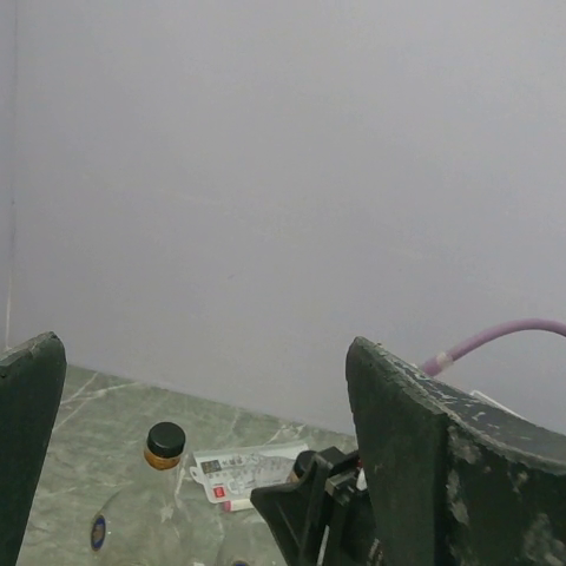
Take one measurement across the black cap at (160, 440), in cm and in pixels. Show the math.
Real size ≈ 2.8 cm
Edge pixels: (146, 440), (184, 440)
Apparent size = 184 - 146 = 38 px
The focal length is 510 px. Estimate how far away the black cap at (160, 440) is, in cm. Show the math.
Distance from the camera = focal length · real size / apparent size = 510 · 2.8 / 38 = 37.6 cm
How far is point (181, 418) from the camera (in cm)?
74.9
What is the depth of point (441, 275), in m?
0.67
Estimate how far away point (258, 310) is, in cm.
72.8
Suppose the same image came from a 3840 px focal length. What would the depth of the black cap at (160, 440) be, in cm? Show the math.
Distance from the camera = focal length · real size / apparent size = 3840 · 2.8 / 38 = 282.9 cm
